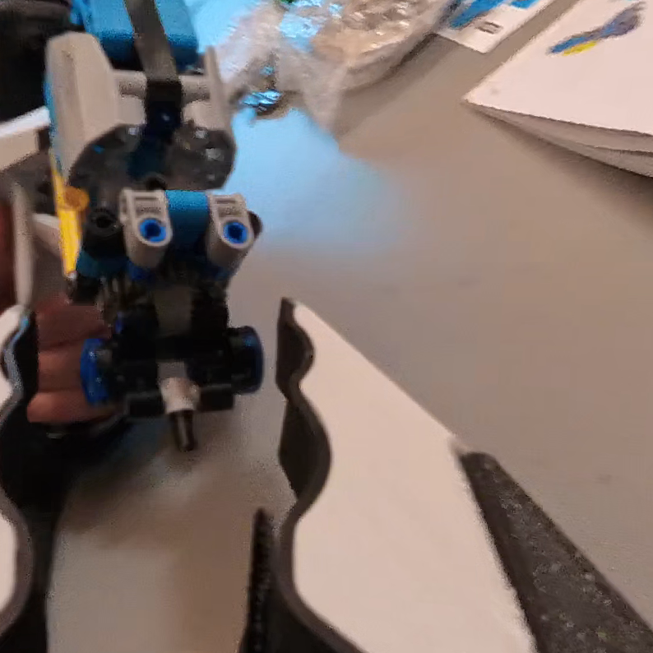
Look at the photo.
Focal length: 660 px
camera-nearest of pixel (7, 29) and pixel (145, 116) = Pixel (145, 116).
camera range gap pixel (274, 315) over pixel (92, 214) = 183 mm.
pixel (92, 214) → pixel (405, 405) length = 72 mm.
